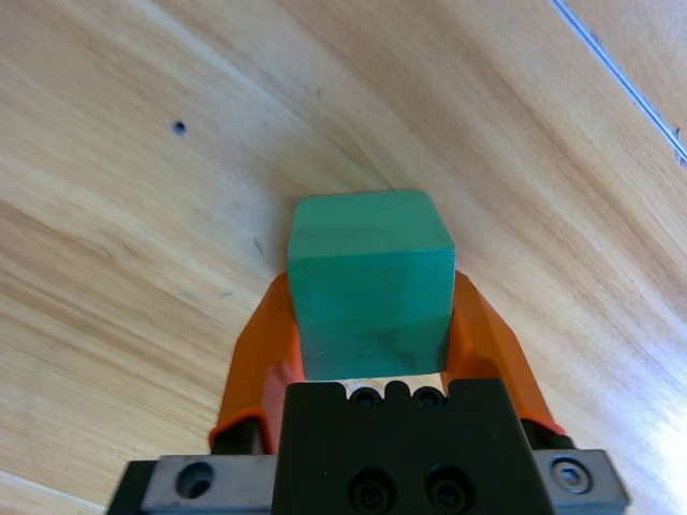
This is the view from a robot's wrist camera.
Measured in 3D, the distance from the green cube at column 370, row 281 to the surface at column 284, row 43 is 6.9 cm.
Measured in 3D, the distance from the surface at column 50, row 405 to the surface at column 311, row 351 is 13.7 cm.
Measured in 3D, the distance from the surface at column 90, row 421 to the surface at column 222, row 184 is 13.0 cm.
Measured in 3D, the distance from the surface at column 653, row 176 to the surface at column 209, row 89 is 14.1 cm.
